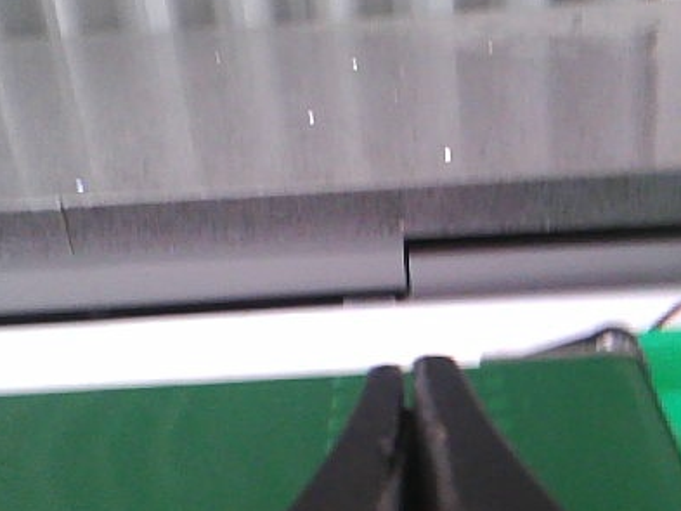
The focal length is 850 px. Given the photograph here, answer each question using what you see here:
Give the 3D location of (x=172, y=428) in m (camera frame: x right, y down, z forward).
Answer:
(-0.074, 0.076, 0.394)

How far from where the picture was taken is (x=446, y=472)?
0.277ft

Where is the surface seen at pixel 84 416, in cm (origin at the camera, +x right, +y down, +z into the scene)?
(-11.7, 7.3, 40.9)

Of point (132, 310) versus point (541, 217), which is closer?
point (541, 217)

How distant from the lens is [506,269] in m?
0.601

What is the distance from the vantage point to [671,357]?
0.478 metres

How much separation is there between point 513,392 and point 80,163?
410 mm

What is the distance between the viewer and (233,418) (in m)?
0.396

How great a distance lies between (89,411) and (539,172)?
0.321 m

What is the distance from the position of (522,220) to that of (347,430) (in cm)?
49.7

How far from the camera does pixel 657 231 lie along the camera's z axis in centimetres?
58.6

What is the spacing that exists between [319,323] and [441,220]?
0.111 meters

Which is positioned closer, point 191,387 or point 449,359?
point 449,359

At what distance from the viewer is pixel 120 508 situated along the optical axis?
354 millimetres

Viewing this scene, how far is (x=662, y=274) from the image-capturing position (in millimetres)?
595

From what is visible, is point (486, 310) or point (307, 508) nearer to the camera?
point (307, 508)

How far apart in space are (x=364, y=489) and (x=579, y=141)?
0.572 metres

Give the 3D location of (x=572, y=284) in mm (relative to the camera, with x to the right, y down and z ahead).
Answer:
(166, 21, 603)

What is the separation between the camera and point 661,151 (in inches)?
22.84

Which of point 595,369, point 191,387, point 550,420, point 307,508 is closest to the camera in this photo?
point 307,508

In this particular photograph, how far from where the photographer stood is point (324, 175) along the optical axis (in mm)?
597

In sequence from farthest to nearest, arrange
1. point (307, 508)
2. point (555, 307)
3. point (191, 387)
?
point (555, 307)
point (191, 387)
point (307, 508)

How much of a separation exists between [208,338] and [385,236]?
140 millimetres
